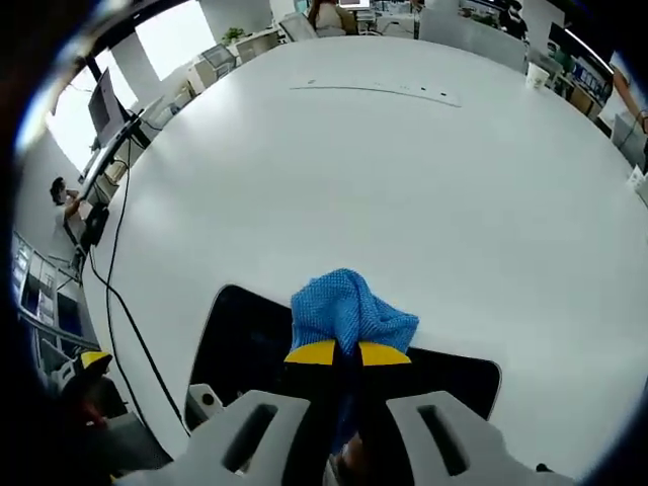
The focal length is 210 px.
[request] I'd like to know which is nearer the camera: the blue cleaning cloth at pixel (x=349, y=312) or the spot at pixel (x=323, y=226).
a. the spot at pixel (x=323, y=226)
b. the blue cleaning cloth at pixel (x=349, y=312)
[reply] b
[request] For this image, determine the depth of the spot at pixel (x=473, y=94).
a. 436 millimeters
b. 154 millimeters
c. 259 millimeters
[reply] c
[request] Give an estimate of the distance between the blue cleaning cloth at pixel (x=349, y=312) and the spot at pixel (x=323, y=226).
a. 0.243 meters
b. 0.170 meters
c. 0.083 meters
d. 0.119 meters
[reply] c
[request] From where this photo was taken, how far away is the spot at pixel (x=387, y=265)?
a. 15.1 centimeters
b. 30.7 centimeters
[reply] a
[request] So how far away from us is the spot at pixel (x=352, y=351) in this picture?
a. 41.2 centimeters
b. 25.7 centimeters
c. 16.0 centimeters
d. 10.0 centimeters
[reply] d
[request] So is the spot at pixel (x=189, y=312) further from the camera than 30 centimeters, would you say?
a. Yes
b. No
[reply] b
